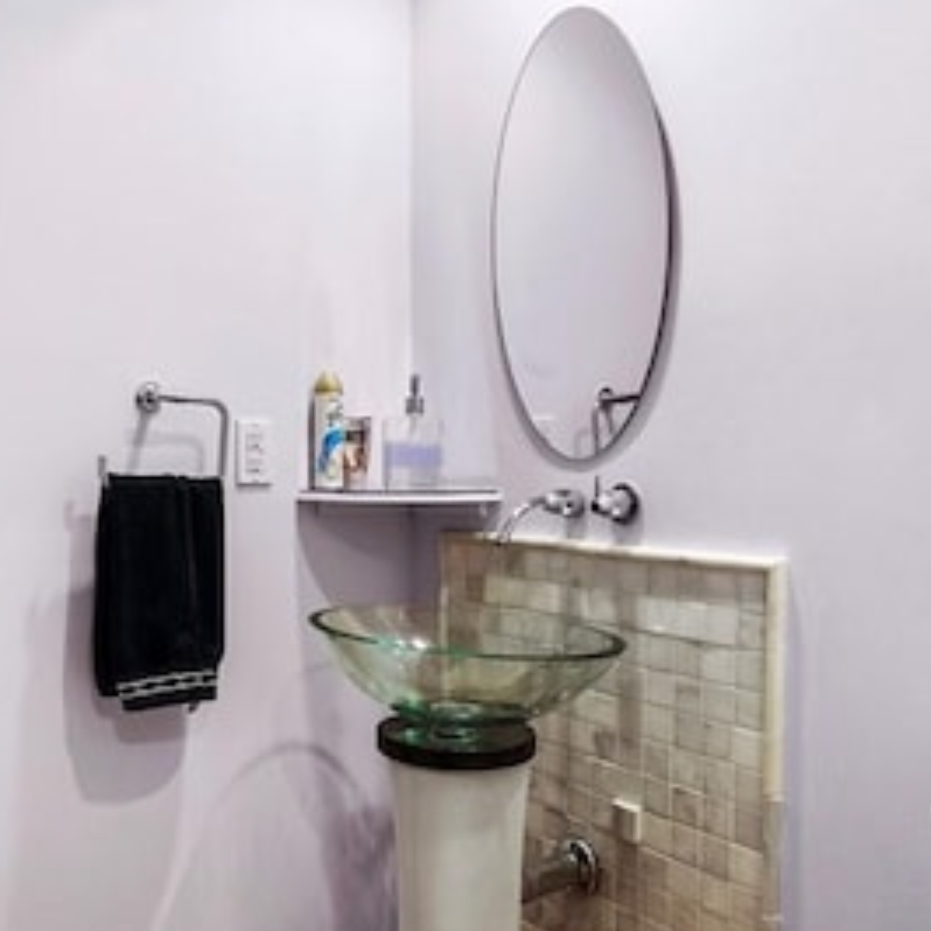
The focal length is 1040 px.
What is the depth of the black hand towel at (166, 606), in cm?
171.8
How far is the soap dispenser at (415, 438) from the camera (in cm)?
201.6
